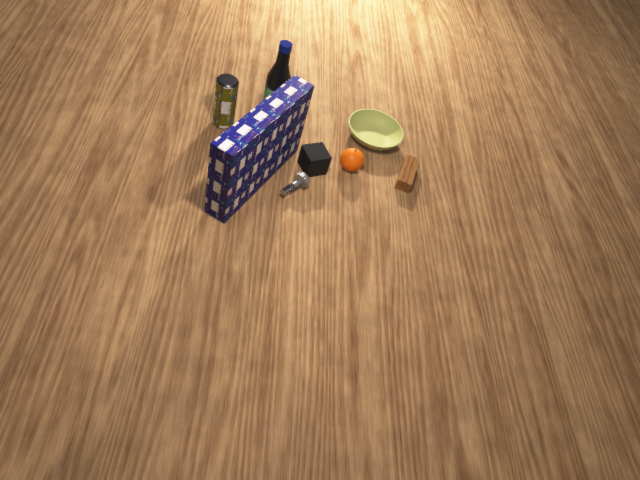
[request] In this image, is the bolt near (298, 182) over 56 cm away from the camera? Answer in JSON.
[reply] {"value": true}
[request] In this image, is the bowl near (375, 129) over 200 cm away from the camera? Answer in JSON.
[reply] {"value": false}
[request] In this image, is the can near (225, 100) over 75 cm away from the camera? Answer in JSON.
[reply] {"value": true}
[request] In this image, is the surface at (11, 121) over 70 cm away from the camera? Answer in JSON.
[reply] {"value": true}
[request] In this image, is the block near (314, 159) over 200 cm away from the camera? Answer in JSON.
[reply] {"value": false}
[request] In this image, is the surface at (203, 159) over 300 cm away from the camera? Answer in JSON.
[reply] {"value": false}
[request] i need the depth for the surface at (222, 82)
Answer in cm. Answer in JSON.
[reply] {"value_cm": 121}
